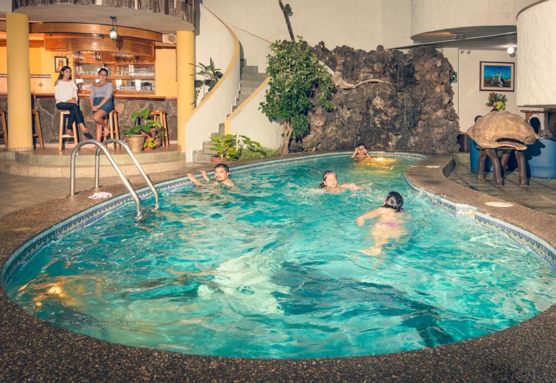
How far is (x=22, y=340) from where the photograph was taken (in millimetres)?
3012

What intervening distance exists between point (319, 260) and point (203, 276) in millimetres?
1413

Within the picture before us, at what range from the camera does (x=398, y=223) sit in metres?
6.97

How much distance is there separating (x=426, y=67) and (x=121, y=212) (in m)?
12.9

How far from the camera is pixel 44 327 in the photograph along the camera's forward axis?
3.19 metres

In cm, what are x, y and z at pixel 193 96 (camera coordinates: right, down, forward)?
(-230, -261, 1378)

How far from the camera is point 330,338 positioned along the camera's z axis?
12.7 ft

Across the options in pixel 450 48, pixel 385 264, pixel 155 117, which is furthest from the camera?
pixel 450 48

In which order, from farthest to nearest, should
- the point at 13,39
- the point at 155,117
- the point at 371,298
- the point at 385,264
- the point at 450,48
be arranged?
the point at 450,48, the point at 155,117, the point at 13,39, the point at 385,264, the point at 371,298

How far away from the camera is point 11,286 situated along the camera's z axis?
15.1 ft

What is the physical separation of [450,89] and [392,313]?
14.7 metres

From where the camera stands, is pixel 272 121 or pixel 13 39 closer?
pixel 13 39

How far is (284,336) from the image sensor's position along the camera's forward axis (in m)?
3.91

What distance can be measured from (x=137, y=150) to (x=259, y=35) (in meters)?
7.85

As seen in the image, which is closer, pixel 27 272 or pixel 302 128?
pixel 27 272

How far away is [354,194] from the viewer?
29.9 ft

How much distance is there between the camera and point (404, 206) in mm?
8125

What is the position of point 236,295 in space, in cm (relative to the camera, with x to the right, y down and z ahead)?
(-39, 98, 474)

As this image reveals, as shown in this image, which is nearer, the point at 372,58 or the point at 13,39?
the point at 13,39

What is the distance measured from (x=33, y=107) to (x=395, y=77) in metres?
11.7

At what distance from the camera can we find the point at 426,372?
263 centimetres

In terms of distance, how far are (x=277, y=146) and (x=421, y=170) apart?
5.79 meters

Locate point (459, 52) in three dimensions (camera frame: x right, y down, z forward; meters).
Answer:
(6.25, -4.81, 17.34)
